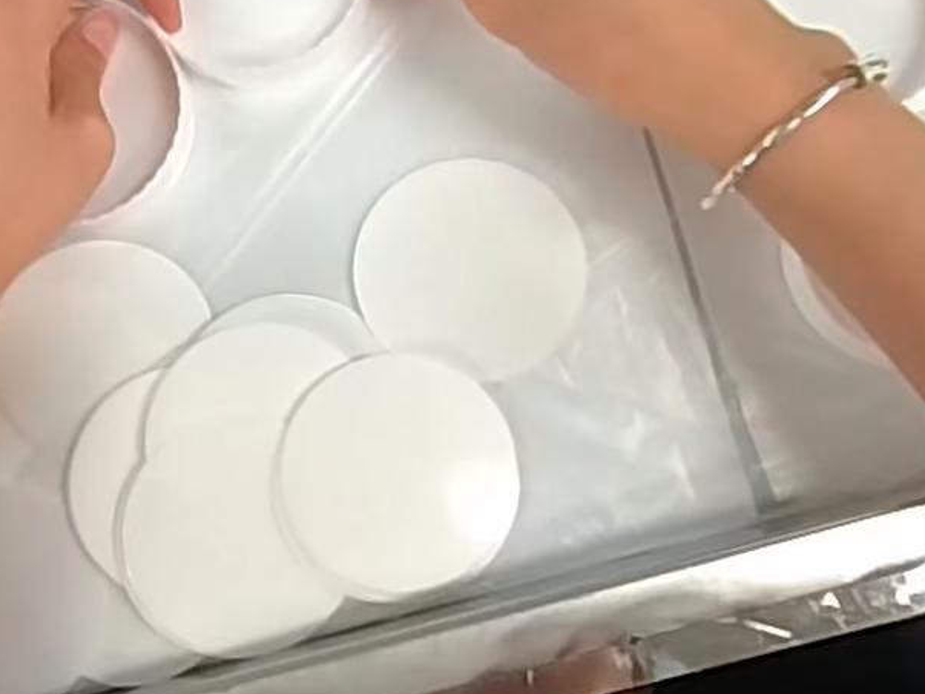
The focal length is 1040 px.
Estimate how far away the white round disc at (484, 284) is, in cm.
33.8
